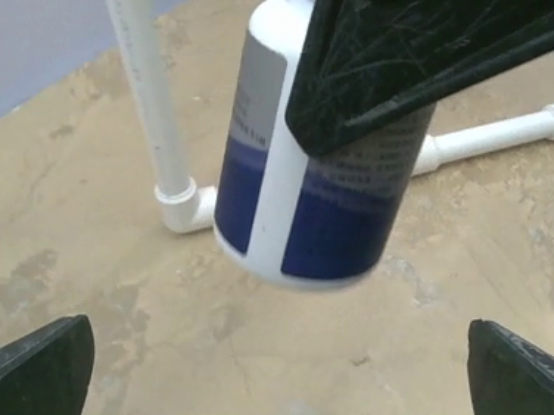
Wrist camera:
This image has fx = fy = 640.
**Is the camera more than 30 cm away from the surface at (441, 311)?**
yes

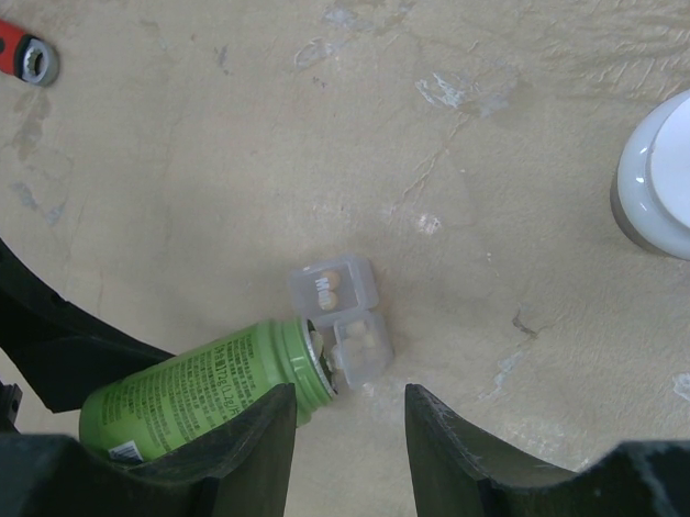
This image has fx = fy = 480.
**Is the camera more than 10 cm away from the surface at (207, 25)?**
yes

